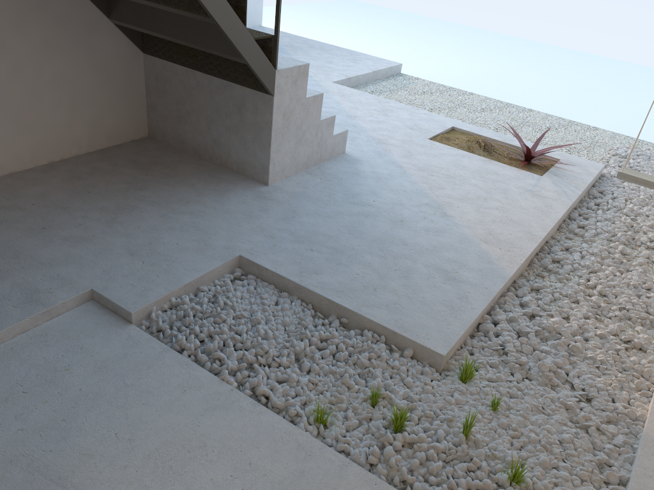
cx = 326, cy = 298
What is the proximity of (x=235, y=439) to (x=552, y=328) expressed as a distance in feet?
5.65

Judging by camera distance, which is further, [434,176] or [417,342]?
[434,176]

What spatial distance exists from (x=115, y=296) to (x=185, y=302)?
0.31 m

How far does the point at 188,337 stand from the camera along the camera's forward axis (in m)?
2.49

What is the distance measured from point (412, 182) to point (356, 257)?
122cm

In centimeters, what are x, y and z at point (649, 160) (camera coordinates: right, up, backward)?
(311, 133, -543)

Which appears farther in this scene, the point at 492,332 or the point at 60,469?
the point at 492,332

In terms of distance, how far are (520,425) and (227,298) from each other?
1.46 meters

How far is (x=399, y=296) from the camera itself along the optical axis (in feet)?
9.27

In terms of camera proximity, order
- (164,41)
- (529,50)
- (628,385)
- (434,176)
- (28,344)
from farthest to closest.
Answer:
(529,50)
(434,176)
(164,41)
(628,385)
(28,344)

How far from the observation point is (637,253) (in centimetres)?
380

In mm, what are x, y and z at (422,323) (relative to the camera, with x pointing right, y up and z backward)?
(450, -121, -2658)

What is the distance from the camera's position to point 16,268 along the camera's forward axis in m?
2.63

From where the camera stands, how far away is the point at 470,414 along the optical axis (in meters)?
2.30

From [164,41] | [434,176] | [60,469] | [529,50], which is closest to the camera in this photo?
[60,469]

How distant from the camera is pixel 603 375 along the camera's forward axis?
2667mm

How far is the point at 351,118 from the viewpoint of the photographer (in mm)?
5084

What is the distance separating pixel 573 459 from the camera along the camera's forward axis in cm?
218

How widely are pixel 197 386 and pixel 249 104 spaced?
2.01m

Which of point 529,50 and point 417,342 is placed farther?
point 529,50

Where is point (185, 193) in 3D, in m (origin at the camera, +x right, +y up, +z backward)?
(-0.87, 0.65, -3.48)

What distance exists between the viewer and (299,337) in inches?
101

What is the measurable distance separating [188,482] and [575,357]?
1893 mm
